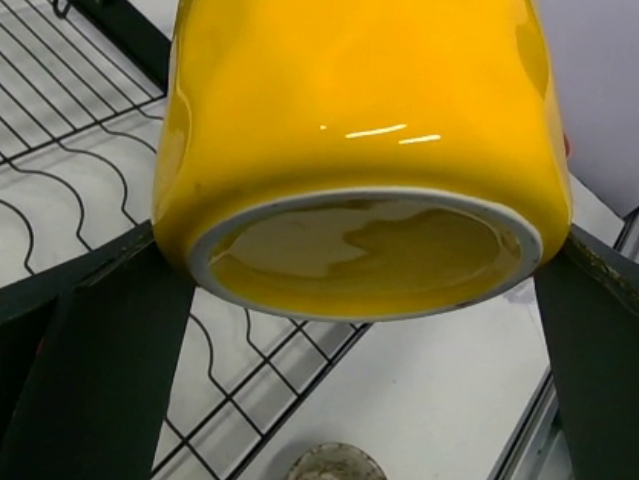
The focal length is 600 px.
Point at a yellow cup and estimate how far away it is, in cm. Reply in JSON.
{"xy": [360, 166], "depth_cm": 9.0}
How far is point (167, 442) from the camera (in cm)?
35.4
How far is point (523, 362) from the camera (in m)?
0.532
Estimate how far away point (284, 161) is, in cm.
9.1
